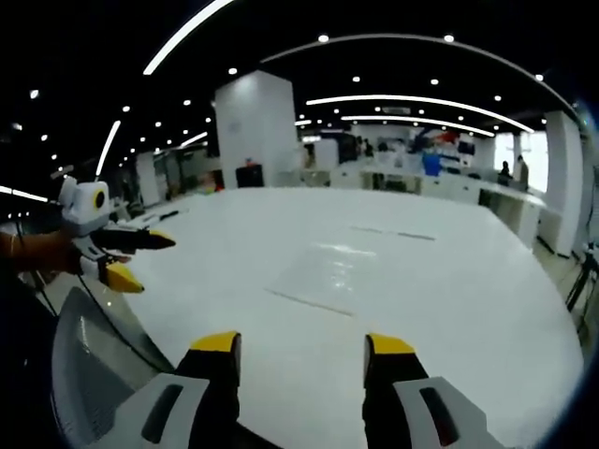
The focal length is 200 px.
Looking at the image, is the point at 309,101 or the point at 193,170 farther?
the point at 193,170

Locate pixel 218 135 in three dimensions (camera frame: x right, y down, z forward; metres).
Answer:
(-1.367, -1.735, 2.787)

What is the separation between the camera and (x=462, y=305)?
255mm

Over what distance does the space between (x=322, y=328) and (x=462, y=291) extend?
11.47 inches

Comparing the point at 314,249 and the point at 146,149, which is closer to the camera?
the point at 314,249

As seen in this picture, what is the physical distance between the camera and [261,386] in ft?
0.619

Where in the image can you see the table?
(468, 309)

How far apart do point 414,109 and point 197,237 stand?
258.68 inches

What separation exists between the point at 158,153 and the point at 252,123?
3.677 metres

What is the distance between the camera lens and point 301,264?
0.445 metres

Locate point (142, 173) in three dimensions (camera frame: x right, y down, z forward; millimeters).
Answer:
(-4242, -1761, 3870)

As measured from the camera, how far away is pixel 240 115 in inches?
98.93

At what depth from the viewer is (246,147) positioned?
8.843 feet

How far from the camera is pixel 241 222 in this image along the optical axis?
29.75 inches

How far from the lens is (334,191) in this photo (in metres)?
1.163

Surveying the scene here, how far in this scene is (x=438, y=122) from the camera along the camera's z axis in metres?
4.136

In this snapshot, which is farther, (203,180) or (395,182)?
(203,180)

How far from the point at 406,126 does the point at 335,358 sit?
6.562 metres
